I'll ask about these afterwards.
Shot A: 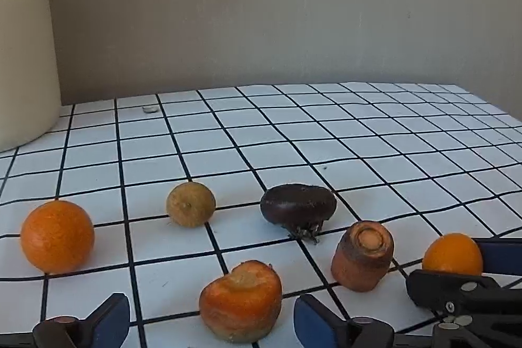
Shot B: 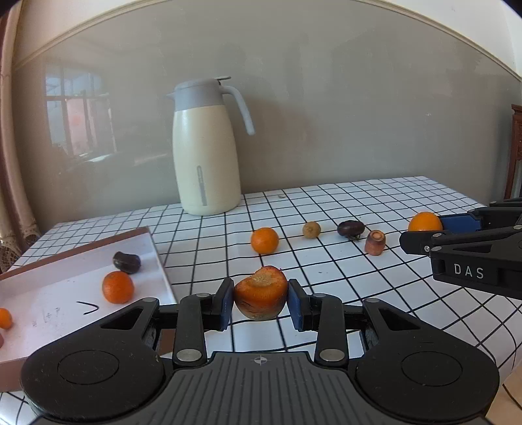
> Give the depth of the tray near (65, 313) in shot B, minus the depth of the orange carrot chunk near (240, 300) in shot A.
73 millimeters
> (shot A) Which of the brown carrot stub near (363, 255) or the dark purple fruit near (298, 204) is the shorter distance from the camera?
the brown carrot stub
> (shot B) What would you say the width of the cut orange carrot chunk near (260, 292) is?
34 millimeters
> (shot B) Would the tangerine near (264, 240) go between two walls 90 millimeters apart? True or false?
true
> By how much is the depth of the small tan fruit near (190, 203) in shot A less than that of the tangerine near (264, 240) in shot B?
117 millimeters
